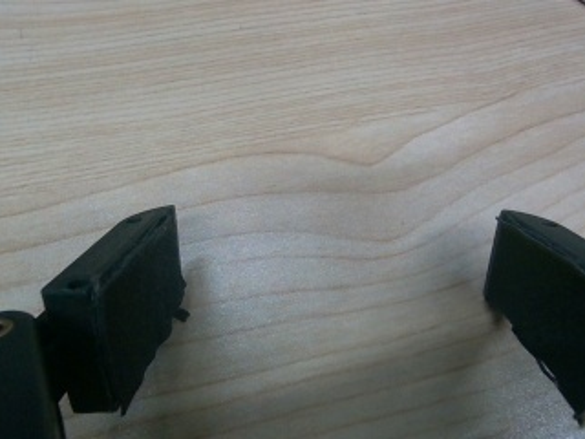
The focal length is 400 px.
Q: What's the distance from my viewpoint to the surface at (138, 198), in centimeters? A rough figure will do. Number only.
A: 13
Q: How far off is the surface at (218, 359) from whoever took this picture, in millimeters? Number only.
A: 109
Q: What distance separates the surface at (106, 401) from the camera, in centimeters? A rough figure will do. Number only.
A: 7
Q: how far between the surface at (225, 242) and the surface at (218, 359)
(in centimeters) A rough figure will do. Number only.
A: 3
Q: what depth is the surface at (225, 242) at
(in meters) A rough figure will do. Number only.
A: 0.12
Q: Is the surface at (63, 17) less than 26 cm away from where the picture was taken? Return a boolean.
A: true
